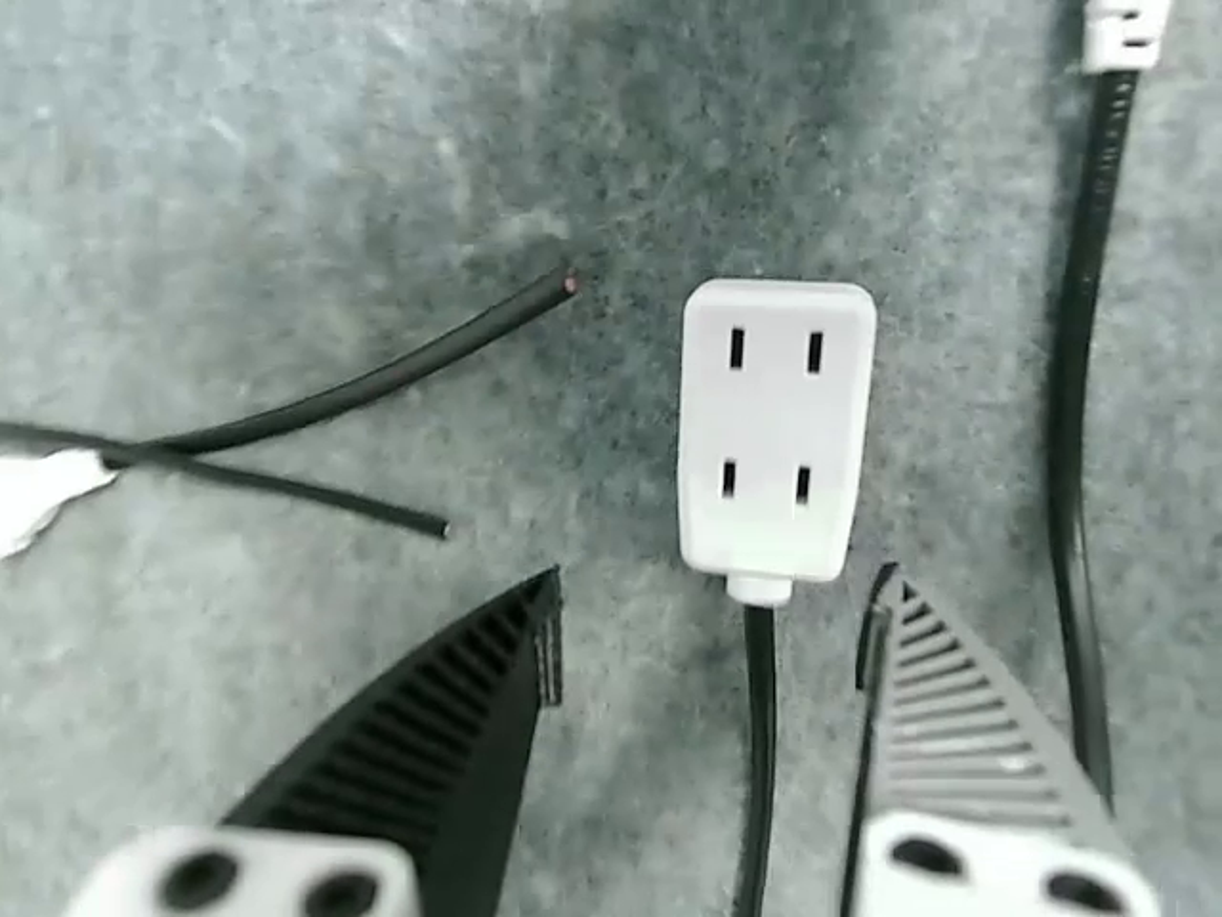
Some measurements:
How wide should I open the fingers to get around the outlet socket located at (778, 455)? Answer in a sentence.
A gripper closing on the outlet socket located at (778, 455) needs an opening of about 3.0 cm.
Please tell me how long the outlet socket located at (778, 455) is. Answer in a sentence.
The span of the outlet socket located at (778, 455) along its longest direction is 4.8 cm.
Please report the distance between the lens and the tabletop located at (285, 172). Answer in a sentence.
From where the picture was taken, the tabletop located at (285, 172) is about 16.7 cm away.
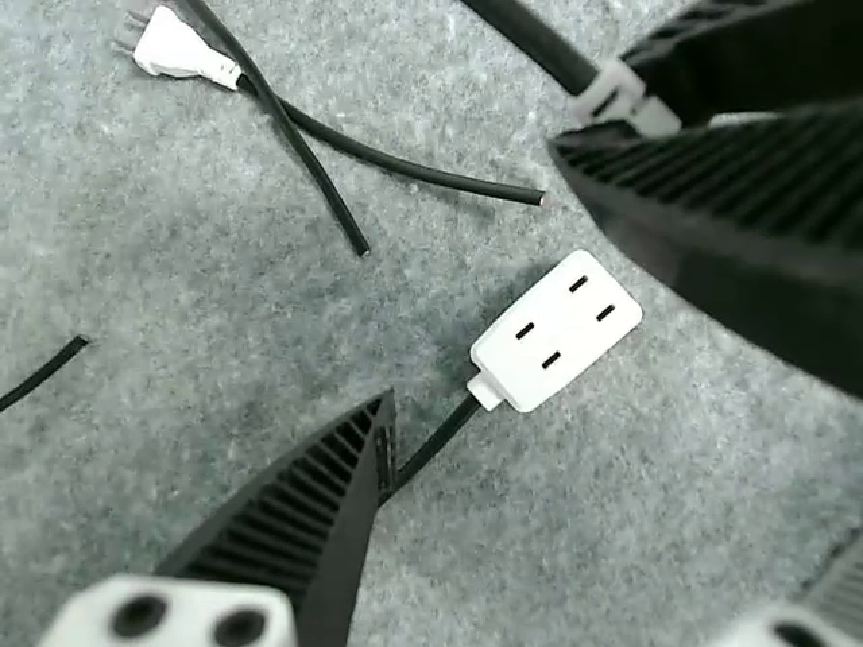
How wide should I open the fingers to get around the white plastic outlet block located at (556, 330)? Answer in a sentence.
A gripper closing on the white plastic outlet block located at (556, 330) needs an opening of about 2.8 cm.
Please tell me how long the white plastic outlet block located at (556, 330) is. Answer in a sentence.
The span of the white plastic outlet block located at (556, 330) along its longest direction is 5.5 cm.
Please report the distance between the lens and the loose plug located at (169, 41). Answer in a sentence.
From where the picture was taken, the loose plug located at (169, 41) is about 22.6 cm away.
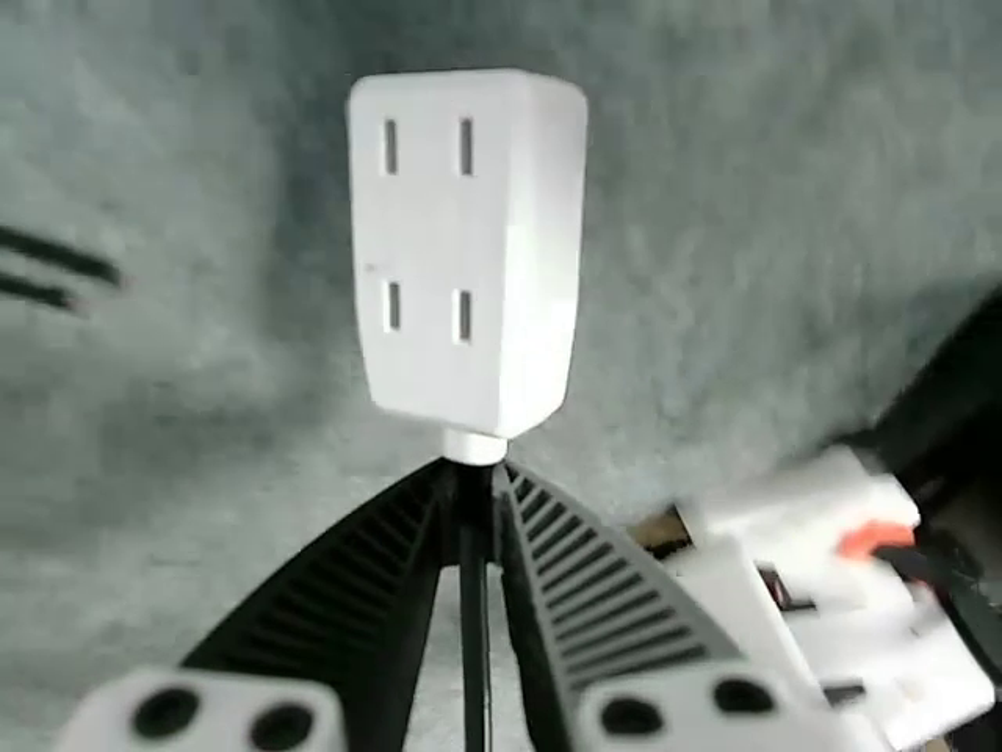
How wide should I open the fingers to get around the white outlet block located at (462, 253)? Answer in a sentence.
A gripper closing on the white outlet block located at (462, 253) needs an opening of about 3.3 cm.
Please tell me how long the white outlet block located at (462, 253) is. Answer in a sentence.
The span of the white outlet block located at (462, 253) along its longest direction is 6.1 cm.
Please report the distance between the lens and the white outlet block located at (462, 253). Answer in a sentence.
From where the picture was taken, the white outlet block located at (462, 253) is about 9.6 cm away.
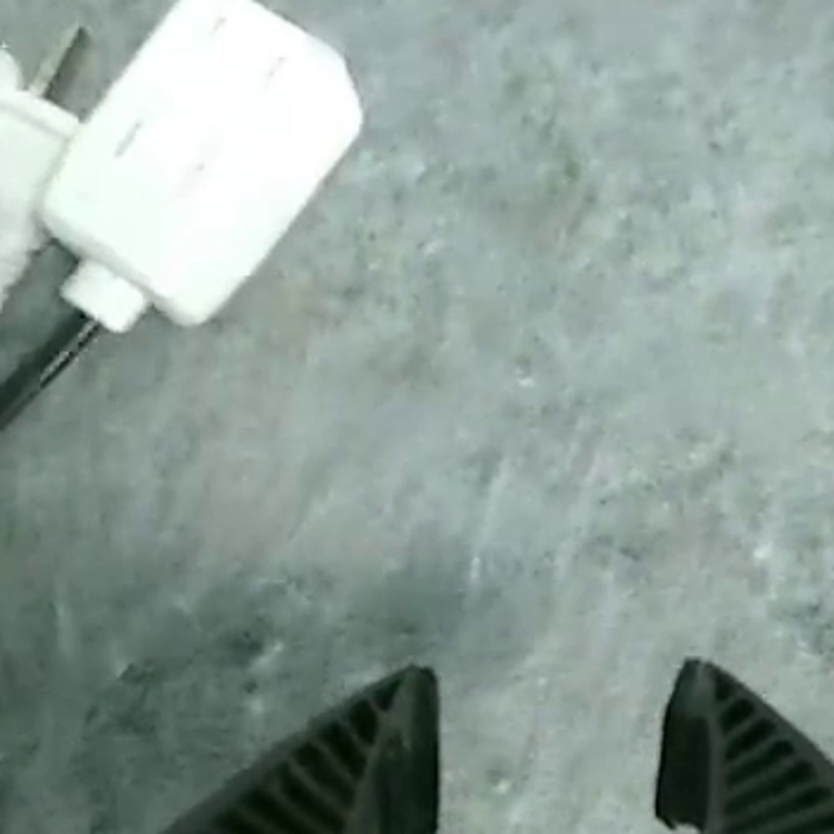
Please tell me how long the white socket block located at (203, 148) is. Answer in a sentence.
The span of the white socket block located at (203, 148) along its longest direction is 4.8 cm.
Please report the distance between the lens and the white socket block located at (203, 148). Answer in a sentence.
From where the picture was taken, the white socket block located at (203, 148) is about 16.5 cm away.
